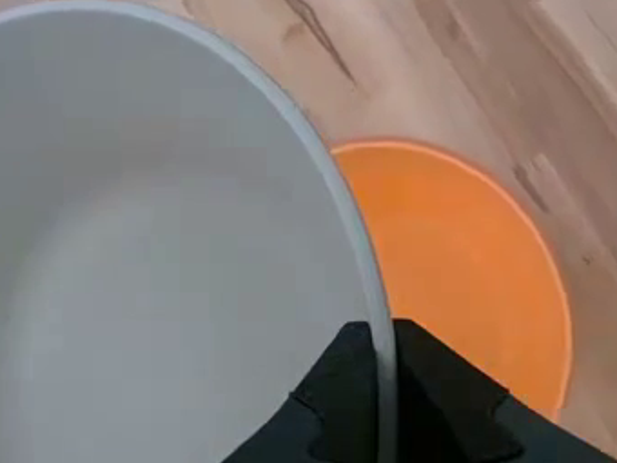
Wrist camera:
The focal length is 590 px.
viewer distance to the orange bowl at (472,278): 290 mm
the point at (149,133) depth from viewpoint: 140 mm
measured depth of the point at (563,433): 63 mm
Distance (the point at (440,224), the orange bowl at (472,278)): 32 mm
camera range to the point at (187,6): 391 mm
